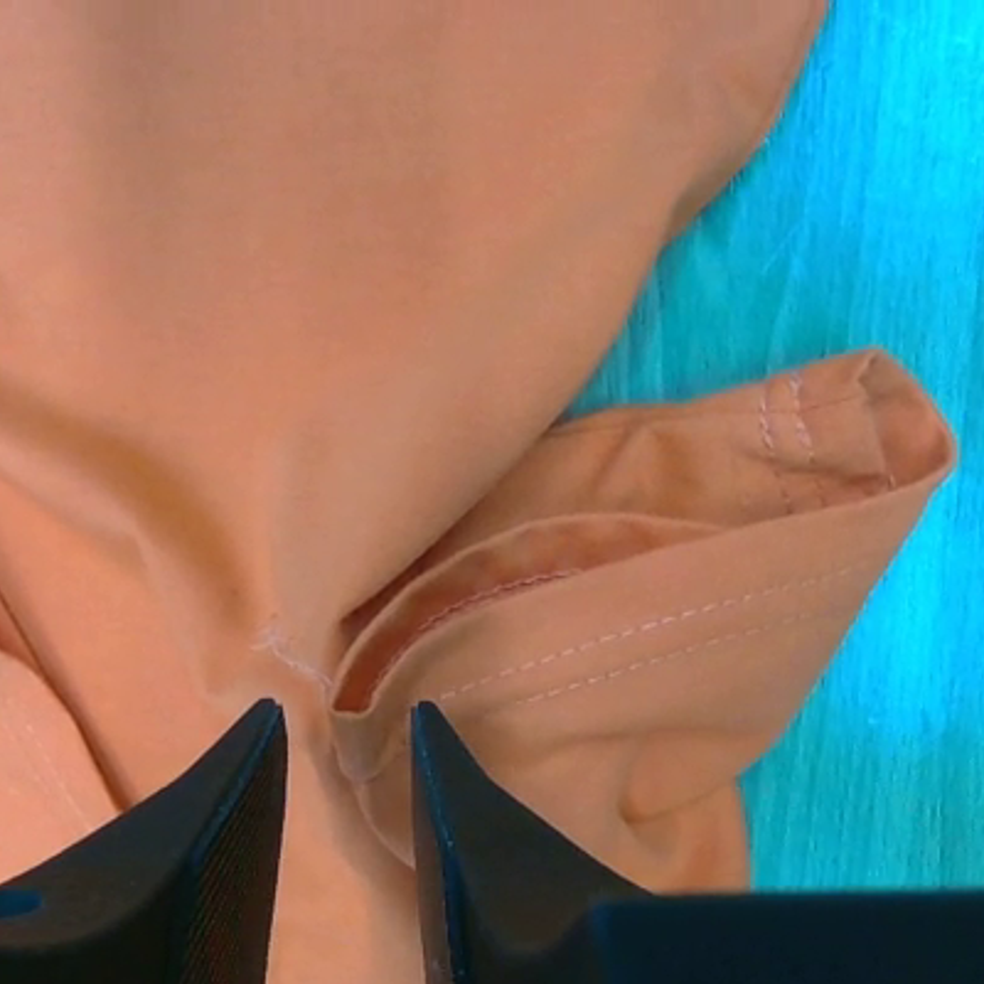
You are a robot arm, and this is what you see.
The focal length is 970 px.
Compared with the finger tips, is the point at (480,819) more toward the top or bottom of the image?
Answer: bottom
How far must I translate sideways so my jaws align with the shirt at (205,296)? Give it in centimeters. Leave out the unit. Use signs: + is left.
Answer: 3.1
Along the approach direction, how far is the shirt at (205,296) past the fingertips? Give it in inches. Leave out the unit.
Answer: 3.8
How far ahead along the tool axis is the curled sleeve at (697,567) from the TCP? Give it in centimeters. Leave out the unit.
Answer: 2.5
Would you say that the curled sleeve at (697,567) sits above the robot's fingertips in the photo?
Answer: yes
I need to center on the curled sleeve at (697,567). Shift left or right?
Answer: right
